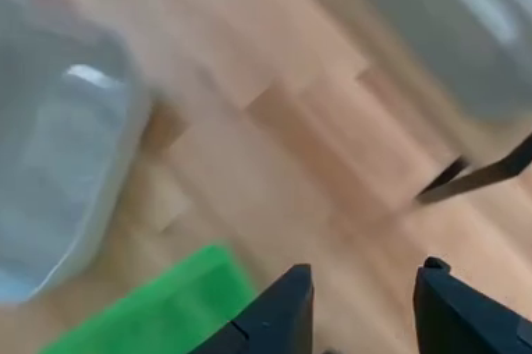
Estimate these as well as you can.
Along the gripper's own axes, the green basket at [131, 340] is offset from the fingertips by 16.8 cm to the left, 17.6 cm down and 20.8 cm forward.
